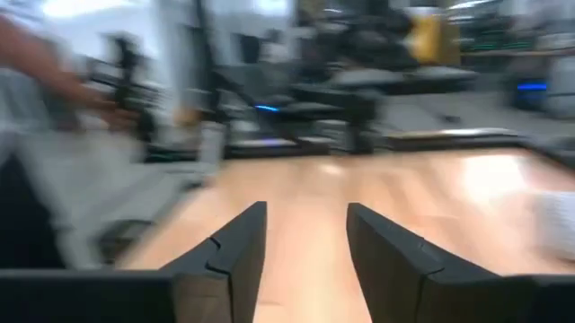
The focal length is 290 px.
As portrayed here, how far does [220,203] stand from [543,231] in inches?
20.22

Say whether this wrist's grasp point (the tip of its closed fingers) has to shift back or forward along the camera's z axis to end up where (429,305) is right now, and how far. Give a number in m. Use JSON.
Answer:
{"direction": "back", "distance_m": 0.051}

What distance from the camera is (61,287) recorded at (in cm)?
3.4

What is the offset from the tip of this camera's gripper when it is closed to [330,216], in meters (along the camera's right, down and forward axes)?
(0.060, 0.070, 0.372)

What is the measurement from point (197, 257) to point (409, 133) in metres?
0.75

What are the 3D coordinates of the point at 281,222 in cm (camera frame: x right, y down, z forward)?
(-0.9, 9.8, 48.6)

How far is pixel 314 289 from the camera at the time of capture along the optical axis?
32.9 cm

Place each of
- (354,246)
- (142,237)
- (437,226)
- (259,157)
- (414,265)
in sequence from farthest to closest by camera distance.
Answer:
(259,157), (142,237), (437,226), (354,246), (414,265)

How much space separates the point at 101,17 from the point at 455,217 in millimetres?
3804

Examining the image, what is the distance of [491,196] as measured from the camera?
475mm

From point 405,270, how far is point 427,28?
64.8 centimetres

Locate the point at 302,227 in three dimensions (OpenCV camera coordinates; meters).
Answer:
(0.024, 0.101, 0.459)

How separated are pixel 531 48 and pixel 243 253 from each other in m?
4.08

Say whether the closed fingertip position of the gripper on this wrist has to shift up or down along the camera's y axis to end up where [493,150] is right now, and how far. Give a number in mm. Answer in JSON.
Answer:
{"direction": "up", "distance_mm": 48}

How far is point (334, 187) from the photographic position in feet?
1.92

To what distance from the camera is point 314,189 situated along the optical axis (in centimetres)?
59.2

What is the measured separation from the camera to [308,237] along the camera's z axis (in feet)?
1.42

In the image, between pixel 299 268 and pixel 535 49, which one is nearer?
pixel 299 268

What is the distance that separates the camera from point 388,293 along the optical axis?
0.245 ft

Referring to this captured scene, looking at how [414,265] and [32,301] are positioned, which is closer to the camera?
[32,301]

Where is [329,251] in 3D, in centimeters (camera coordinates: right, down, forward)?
(5.6, 11.9, 39.2)

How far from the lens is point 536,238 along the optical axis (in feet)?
1.19

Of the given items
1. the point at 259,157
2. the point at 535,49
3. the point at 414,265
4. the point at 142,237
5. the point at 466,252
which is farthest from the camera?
the point at 535,49

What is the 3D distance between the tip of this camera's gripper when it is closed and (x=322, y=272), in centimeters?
27.3

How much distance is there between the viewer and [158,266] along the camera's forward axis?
416mm

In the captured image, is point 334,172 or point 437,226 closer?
point 437,226

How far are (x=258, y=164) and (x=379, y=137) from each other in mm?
323
